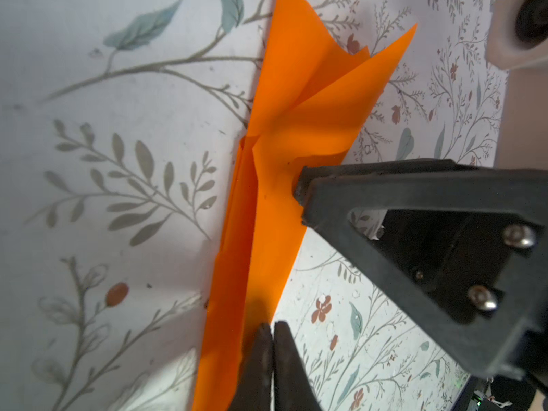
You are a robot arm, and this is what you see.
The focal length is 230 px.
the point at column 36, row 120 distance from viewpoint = 6 cm
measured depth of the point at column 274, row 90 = 10 cm
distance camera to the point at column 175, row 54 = 8 cm
